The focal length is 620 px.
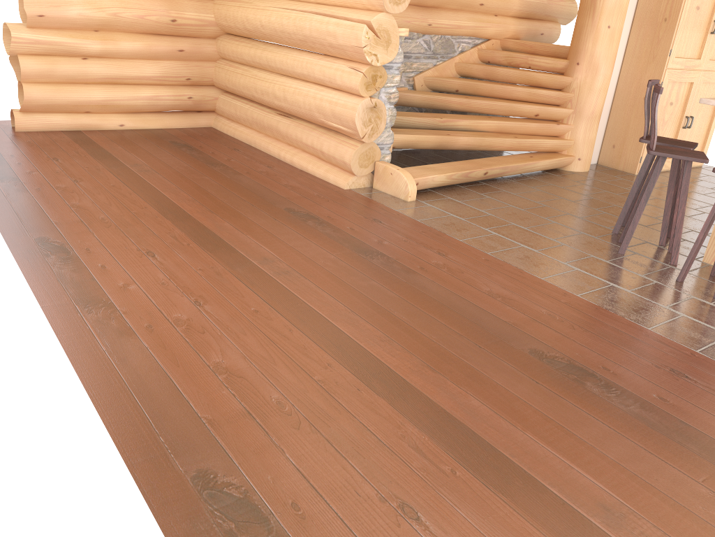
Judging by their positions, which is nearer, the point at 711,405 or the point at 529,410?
the point at 529,410

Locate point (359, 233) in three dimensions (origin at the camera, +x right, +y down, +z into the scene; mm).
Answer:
(14, -280, 4922)

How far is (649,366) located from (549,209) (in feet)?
9.67

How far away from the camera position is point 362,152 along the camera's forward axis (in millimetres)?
5977

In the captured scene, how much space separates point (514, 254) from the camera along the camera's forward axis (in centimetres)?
481

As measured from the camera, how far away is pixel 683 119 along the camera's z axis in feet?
26.9

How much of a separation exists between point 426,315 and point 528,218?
2479 millimetres

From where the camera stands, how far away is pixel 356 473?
2.39 metres

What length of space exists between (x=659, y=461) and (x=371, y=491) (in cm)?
127

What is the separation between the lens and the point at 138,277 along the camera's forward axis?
379 cm

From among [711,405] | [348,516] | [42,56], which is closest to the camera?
[348,516]

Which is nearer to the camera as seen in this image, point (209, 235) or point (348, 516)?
point (348, 516)

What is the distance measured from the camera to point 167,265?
400 cm

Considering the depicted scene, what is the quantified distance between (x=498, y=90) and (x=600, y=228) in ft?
9.12

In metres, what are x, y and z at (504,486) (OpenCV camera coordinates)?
(0.57, 0.84, 2.40)

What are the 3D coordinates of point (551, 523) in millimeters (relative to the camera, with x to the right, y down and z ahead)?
(704, 921, 2241)

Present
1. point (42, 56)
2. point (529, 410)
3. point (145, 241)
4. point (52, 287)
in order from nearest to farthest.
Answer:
point (529, 410), point (52, 287), point (145, 241), point (42, 56)

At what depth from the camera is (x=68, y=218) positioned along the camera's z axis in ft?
15.1

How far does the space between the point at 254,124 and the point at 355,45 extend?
2236 millimetres

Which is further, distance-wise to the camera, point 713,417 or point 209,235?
point 209,235

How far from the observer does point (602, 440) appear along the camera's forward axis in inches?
107

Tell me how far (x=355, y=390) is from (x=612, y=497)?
116cm

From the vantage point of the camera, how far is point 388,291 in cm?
395
